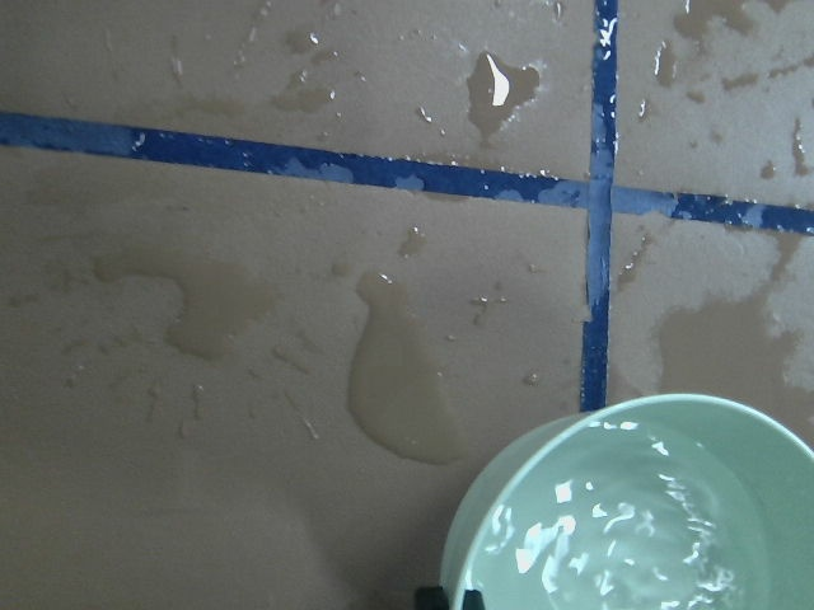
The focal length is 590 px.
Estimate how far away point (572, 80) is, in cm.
21.7
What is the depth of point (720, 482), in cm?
20.1
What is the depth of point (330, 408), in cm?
19.3
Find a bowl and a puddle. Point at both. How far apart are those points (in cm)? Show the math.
Bowl: at (670, 501), depth ~ 20.3 cm
Puddle: at (400, 407), depth ~ 19.8 cm
Gap in the image plane ~ 9.9 cm
Depth gap = 20.3 - 19.8 = 0.5 cm
Total distance = sqrt(gap in the image plane**2 + depth gap**2) = sqrt(9.9**2 + 0.5**2) = 9.9 cm
